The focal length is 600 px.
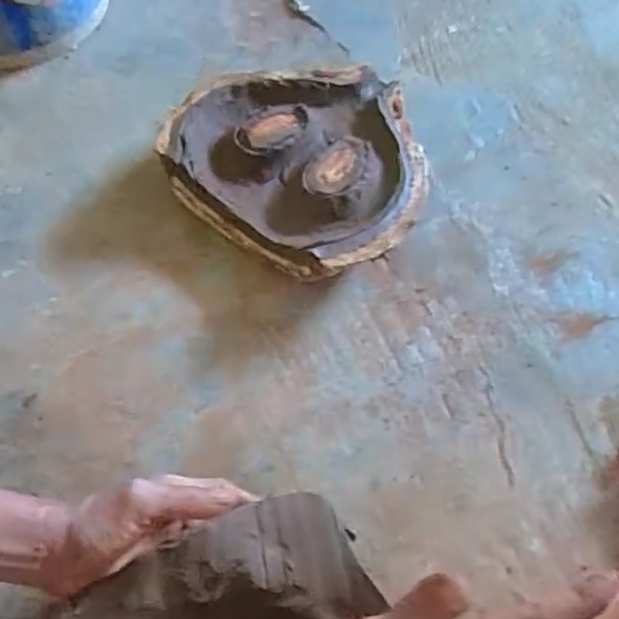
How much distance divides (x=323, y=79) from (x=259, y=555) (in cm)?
50.2

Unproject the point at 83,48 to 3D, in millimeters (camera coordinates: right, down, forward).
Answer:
(-292, -336, 748)

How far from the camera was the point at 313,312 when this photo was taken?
60.0 cm

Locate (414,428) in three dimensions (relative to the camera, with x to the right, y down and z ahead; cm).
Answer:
(9.2, 10.6, 55.2)

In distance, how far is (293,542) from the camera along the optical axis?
44.0cm

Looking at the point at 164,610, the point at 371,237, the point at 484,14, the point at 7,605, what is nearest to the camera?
the point at 164,610

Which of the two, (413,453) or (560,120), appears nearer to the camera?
(413,453)

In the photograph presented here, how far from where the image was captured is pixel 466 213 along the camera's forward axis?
660 millimetres

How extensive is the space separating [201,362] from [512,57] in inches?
21.09

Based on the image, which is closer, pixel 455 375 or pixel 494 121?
pixel 455 375

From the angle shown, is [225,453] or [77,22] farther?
[77,22]

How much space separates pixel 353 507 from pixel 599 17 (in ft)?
2.28

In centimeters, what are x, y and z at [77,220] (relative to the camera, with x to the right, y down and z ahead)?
(-25.0, -9.5, 62.4)

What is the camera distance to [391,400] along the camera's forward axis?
22.23 inches

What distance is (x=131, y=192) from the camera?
64.3cm

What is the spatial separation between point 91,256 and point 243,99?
0.24 m

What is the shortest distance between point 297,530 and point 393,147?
0.40 meters

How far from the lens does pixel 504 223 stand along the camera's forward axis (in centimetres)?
65.3

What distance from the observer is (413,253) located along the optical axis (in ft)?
2.09

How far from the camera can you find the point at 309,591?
42.3 cm

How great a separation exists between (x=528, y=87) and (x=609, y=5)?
7.74 inches

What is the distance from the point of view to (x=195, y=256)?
61.7cm

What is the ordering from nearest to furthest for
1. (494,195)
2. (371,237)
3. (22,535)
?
(22,535), (371,237), (494,195)
